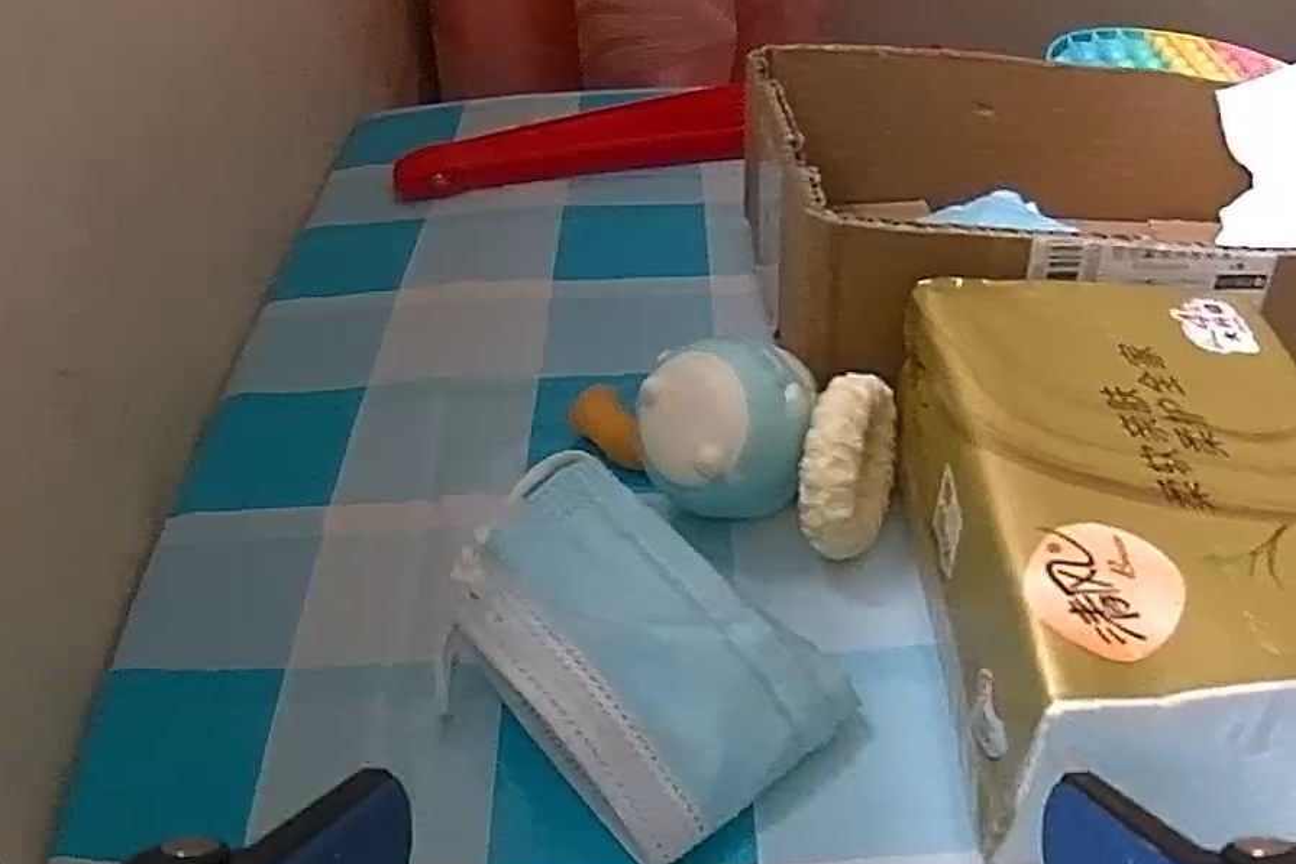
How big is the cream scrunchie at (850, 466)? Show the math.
Physical size ≈ 4.6 cm
Edges: (842, 562), (852, 374)
Size in the image = sqrt((852 - 842)^2 + (562 - 374)^2) = 188 px
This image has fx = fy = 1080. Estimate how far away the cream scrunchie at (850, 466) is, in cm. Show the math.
Depth = focal length * physical size / size in the image = 1080 * 4.6 / 188 = 26.4 cm
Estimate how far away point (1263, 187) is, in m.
0.339
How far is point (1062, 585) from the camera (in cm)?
18.5
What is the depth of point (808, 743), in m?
0.224
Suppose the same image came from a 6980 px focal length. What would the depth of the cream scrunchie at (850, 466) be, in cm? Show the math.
Depth = focal length * physical size / size in the image = 6980 * 4.6 / 188 = 170.8 cm
